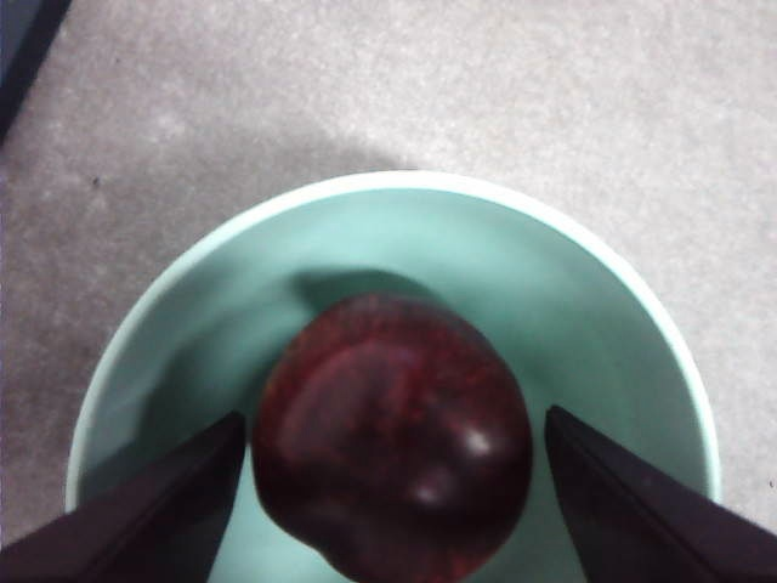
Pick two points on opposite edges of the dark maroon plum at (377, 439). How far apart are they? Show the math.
Physical span ≈ 5.5 cm
Opposite edges: (253, 439), (531, 439)
Apparent span = 531 - 253 = 278 px
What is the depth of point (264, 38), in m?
0.160
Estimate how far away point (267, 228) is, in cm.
10.7
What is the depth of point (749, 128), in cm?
16.9
